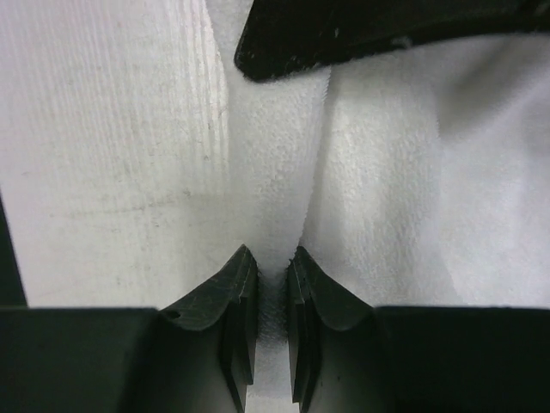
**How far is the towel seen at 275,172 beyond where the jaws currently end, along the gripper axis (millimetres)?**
Around 14 mm

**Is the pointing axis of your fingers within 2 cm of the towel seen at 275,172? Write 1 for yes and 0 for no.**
0

